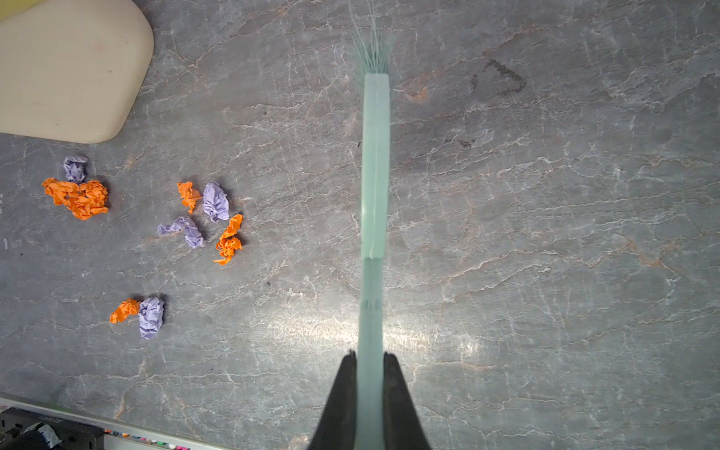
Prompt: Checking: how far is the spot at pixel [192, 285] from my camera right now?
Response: 13.8 in

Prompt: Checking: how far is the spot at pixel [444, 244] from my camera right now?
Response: 10.8 in

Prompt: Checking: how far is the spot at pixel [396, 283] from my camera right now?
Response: 11.3 in

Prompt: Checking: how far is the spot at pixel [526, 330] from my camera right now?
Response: 10.3 in

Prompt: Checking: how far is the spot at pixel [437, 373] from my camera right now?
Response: 11.2 in

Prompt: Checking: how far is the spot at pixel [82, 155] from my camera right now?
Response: 15.0 in

